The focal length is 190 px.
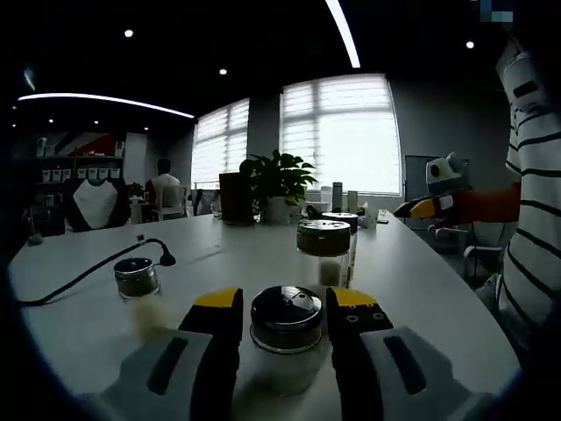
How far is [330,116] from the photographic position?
2.35m

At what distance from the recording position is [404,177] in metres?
1.98

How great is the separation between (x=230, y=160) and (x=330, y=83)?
87.15 inches

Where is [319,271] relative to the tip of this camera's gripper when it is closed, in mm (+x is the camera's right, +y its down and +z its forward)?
(33, 8, 37)

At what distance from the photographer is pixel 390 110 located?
1.97m

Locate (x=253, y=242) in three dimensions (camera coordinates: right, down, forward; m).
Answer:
(-0.099, 0.104, 0.551)

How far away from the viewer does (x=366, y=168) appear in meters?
2.22

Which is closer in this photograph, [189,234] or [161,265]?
[161,265]

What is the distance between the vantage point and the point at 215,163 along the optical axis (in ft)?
11.46

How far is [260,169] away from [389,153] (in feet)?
6.42

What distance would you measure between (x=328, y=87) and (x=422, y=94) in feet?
4.72

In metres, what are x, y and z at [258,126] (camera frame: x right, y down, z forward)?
(-0.469, -1.369, 2.861)

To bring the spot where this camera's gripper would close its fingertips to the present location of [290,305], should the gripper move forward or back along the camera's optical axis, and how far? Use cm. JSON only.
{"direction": "back", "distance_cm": 2.6}

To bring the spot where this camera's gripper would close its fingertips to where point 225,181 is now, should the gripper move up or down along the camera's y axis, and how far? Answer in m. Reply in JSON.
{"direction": "up", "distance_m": 0.197}

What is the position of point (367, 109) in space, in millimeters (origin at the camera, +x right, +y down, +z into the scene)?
(1129, -1370, 2103)

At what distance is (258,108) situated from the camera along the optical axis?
9.307 feet

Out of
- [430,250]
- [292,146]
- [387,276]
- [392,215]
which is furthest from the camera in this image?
[292,146]

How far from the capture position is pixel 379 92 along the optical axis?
1.99m

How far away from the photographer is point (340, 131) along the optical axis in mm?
2321

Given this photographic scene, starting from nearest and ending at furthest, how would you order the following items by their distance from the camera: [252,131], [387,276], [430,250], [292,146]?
[387,276] → [430,250] → [292,146] → [252,131]

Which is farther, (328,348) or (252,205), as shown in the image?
(252,205)

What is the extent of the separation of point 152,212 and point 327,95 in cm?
305.9

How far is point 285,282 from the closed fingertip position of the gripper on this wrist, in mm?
192

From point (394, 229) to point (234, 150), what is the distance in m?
3.12

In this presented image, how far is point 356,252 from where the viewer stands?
45.8 centimetres

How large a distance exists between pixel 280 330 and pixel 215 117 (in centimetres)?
420.8
